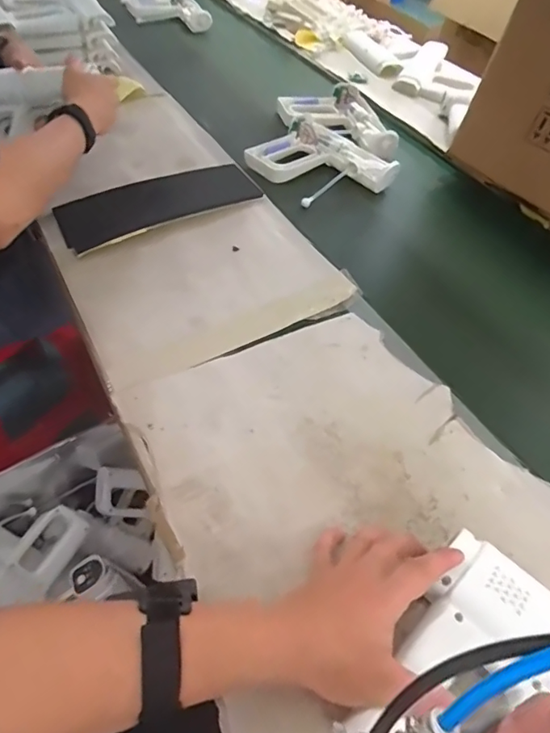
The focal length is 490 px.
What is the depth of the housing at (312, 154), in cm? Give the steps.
Endpoints: (244, 150), (399, 165)
Actual span ≈ 27.1 cm
Apparent span = sqrt((399 - 244)^2 + (165 - 150)^2) = 156 px
Distance from the camera = focal length * actual span / apparent span = 490 * 27.1 / 156 = 85.1 cm
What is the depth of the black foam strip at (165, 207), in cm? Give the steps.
Endpoints: (61, 234), (245, 174)
Actual span ≈ 29.9 cm
Apparent span = sqrt((245 - 61)^2 + (234 - 174)^2) = 194 px
Distance from the camera = focal length * actual span / apparent span = 490 * 29.9 / 194 = 75.5 cm
